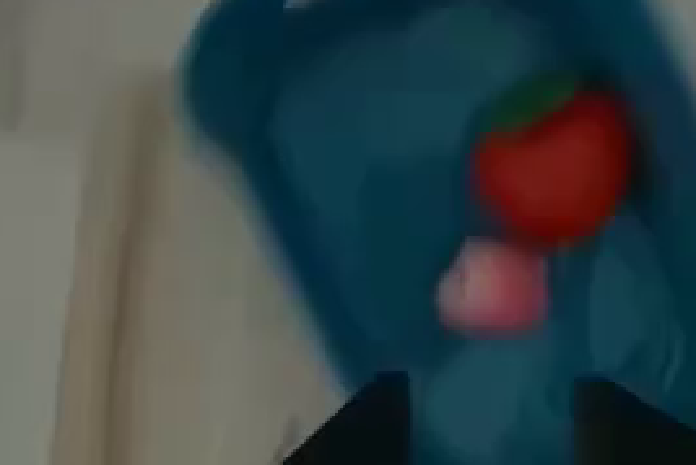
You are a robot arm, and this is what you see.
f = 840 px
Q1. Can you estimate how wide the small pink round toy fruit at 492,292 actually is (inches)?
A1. The small pink round toy fruit at 492,292: about 1.2 in.

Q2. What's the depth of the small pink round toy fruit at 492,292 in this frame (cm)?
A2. Around 22.3 cm.

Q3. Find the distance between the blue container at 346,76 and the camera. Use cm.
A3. The blue container at 346,76 sits about 23.6 cm away.

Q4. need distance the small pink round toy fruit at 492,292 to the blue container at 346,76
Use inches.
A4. I get 2.9 in.

